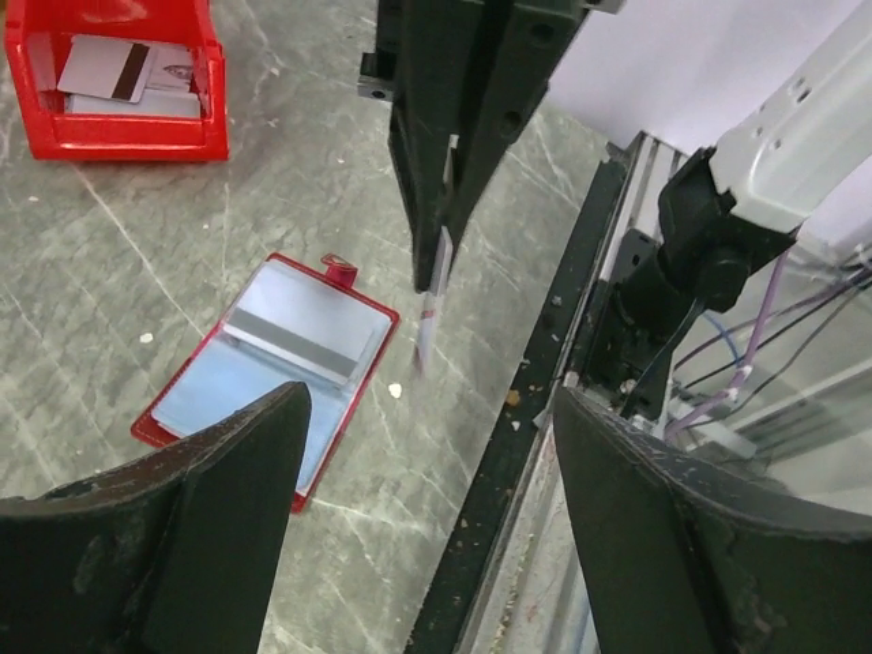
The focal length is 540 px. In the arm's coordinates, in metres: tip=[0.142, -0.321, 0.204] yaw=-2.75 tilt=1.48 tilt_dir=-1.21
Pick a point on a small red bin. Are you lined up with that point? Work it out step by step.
Small red bin: at (41, 26)
Spot straight below the gripper: (335, 547)
Error right in the picture ≈ -0.252 m
Error up in the picture ≈ 0.310 m
Picture right, in the arm's axes = (cos(yaw), sin(yaw)) = (cos(-2.75), sin(-2.75)) = (-0.924, -0.382)
Picture up, in the arm's axes = (-sin(yaw), cos(yaw)) = (0.382, -0.924)
Move = error right × picture right + error up × picture up = -0.252 × (-0.924, -0.382) + 0.310 × (0.382, -0.924) = (0.351, -0.190) m
New position = tip + move = (0.142, -0.321) + (0.351, -0.190) = (0.493, -0.511) m
Length of the move = √(0.351² + (-0.190)²) = 0.399 m
Lined up (within 0.02 m)? 0.399 ≥ 0.02, so no
